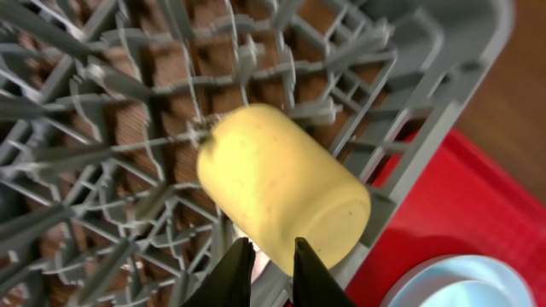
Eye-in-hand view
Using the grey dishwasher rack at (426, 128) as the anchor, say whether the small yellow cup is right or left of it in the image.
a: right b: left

b

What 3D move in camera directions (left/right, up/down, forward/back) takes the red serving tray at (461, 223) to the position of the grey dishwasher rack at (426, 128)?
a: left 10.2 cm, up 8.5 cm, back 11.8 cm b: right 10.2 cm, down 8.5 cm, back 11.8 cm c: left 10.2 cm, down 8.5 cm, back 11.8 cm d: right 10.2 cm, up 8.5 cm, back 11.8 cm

a

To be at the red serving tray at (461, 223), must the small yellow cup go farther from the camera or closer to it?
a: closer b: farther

b

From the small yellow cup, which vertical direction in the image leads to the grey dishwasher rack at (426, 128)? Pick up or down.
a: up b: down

a

